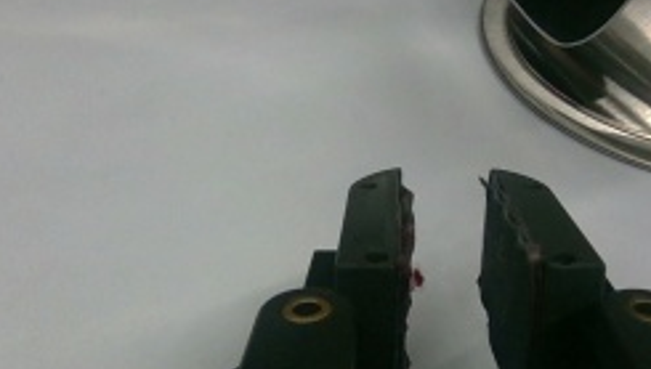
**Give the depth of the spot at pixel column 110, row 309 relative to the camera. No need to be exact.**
0.13 m or so.

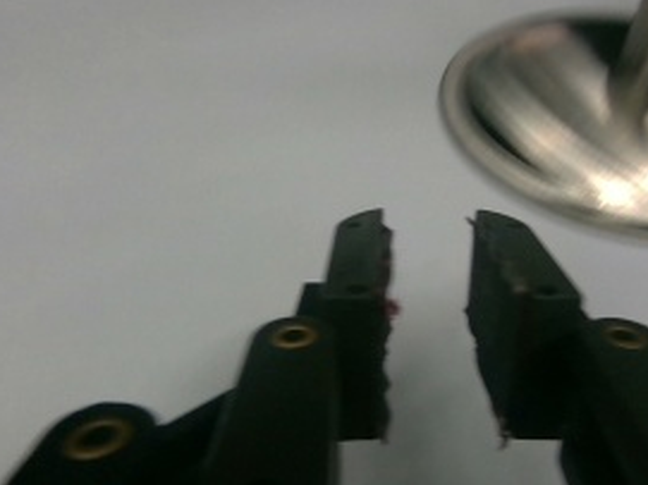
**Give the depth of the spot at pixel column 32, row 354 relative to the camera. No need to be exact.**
0.14 m or so.

